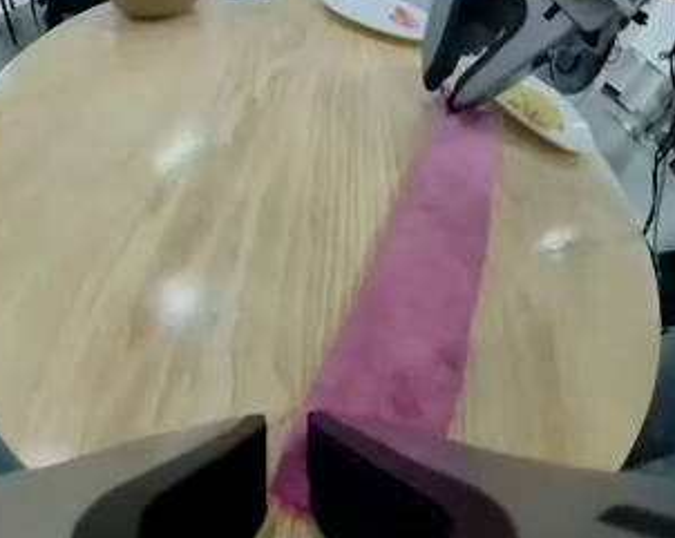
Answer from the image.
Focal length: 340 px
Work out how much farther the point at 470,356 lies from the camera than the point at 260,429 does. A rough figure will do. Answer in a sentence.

The point at 470,356 is 62 millimetres farther back.

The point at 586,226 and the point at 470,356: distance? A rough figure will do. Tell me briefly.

183 millimetres

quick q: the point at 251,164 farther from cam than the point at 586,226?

no

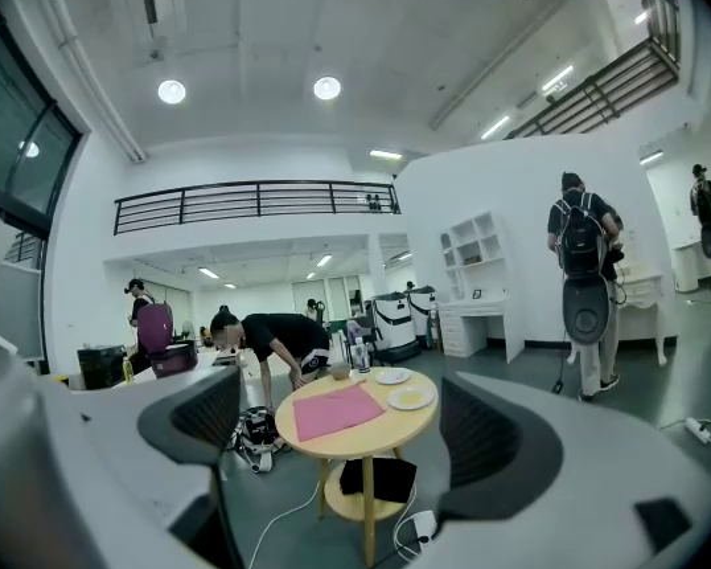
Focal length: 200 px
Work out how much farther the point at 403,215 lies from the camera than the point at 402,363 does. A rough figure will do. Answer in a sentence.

The point at 403,215 is 1288 millimetres farther back.

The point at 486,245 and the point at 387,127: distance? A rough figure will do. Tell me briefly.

3975 millimetres

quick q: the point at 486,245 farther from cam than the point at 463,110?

no

